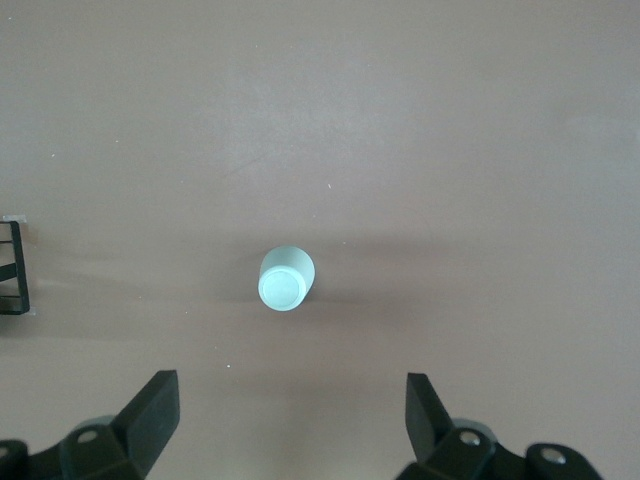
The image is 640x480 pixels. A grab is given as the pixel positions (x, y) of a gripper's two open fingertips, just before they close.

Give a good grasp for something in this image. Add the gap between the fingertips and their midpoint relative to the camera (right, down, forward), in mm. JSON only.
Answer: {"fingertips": [[253, 268], [315, 288]], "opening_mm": 81, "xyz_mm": [-47, 46, 484]}

